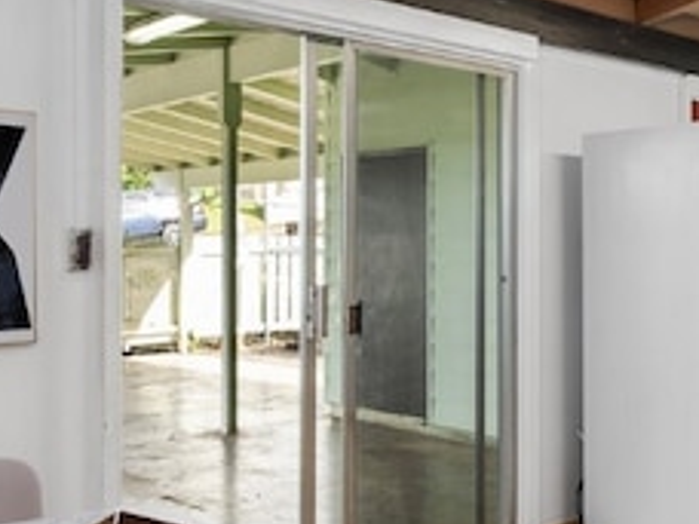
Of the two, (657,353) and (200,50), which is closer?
(657,353)

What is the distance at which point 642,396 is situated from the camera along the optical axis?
13.7 ft

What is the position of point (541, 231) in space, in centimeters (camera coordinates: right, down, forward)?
(88, -14, 442)

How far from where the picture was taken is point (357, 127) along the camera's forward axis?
12.2ft

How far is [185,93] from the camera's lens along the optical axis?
7.78 metres

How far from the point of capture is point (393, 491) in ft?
12.8

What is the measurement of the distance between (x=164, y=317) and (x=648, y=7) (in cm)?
923

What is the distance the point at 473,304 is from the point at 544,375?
0.55 m

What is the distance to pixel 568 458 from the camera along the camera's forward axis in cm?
455

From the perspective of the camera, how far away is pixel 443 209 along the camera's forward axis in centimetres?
412

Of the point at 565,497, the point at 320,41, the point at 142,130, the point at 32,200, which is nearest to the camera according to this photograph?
the point at 32,200

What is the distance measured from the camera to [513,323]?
4229 millimetres

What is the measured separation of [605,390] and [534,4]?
5.78ft

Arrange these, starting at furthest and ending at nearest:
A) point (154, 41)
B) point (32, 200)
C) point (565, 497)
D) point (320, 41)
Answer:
point (154, 41) → point (565, 497) → point (320, 41) → point (32, 200)

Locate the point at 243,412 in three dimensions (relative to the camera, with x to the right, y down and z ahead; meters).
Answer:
(-0.89, 1.28, 8.14)

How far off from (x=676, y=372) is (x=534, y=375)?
1.98ft

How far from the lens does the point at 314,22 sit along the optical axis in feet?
11.6

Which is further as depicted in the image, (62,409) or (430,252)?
(430,252)

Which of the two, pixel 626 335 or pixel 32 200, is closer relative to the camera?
pixel 32 200

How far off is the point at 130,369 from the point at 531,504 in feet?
24.6

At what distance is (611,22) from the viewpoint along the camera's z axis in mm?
4710

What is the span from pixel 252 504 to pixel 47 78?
9.45 ft

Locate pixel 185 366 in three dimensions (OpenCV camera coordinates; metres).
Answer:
(-1.90, 1.23, 11.23)
